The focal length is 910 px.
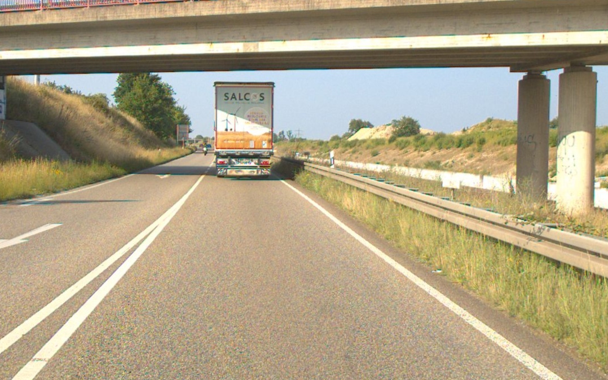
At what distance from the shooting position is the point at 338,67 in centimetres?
4379

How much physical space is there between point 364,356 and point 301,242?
8.11m

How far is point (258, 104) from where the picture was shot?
38431mm

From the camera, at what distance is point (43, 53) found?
39441 millimetres

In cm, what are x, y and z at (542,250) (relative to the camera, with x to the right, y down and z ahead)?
(251, 60, 975)

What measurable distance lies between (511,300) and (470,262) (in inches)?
68.0

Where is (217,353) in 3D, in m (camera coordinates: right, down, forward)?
(-0.65, 1.17, 6.86)

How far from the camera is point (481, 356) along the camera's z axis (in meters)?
6.86

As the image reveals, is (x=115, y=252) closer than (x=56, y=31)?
Yes

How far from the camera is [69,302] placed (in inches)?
346

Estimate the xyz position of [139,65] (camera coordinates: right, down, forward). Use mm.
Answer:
(-7905, -5650, 43054)

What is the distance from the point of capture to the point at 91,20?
120 ft

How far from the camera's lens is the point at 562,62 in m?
35.2

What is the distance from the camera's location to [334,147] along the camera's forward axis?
30.3 metres

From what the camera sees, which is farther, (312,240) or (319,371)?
(312,240)

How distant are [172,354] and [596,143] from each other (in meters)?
30.1

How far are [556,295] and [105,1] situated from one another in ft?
102

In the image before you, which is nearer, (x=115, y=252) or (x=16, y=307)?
(x=16, y=307)

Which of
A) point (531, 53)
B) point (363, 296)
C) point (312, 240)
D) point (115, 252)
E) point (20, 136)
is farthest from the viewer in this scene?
point (20, 136)

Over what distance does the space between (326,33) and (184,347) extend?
1082 inches

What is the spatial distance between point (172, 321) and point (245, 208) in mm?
14224

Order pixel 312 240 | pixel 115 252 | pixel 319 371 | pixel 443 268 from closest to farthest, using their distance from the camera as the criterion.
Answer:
pixel 319 371 < pixel 443 268 < pixel 115 252 < pixel 312 240

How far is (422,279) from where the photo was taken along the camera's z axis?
10.9 metres
